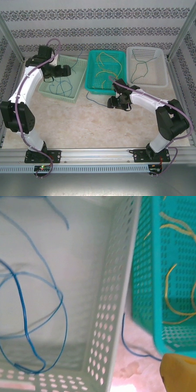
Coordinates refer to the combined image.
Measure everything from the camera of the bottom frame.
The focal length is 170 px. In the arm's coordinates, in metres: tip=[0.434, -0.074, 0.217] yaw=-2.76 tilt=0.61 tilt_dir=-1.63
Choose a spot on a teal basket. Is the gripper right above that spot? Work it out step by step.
Teal basket: at (147, 292)
Going straight down, the gripper lands at: (39, 329)
Offset right in the picture ≈ 0.150 m
Offset up in the picture ≈ 0.058 m
Picture right, in the arm's axes = (cos(yaw), sin(yaw)) = (cos(-2.76), sin(-2.76)) = (-0.928, -0.372)
Picture up, in the arm's axes = (-sin(yaw), cos(yaw)) = (0.372, -0.928)
Move = offset right · picture right + offset up · picture up = 0.150 · (-0.928, -0.372) + 0.058 · (0.372, -0.928) = (-0.118, -0.110) m
Target = tip + move = (0.434, -0.074) + (-0.118, -0.110) = (0.316, -0.184) m
Length of the move = √((-0.118)² + (-0.110)²) = 0.161 m
Lined up (within 0.02 m)? 0.161 ≥ 0.02, so no
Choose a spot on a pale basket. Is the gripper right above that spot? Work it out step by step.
Pale basket: at (111, 301)
Going straight down, the gripper lands at: (39, 329)
Offset right in the picture ≈ 0.098 m
Offset up in the picture ≈ 0.044 m
Picture right, in the arm's axes = (cos(yaw), sin(yaw)) = (cos(-2.76), sin(-2.76)) = (-0.928, -0.372)
Picture up, in the arm's axes = (-sin(yaw), cos(yaw)) = (0.372, -0.928)
Move = offset right · picture right + offset up · picture up = 0.098 · (-0.928, -0.372) + 0.044 · (0.372, -0.928) = (-0.075, -0.077) m
Target = tip + move = (0.434, -0.074) + (-0.075, -0.077) = (0.359, -0.151) m
Length of the move = √((-0.075)² + (-0.077)²) = 0.107 m
Lined up (within 0.02 m)? 0.107 ≥ 0.02, so no
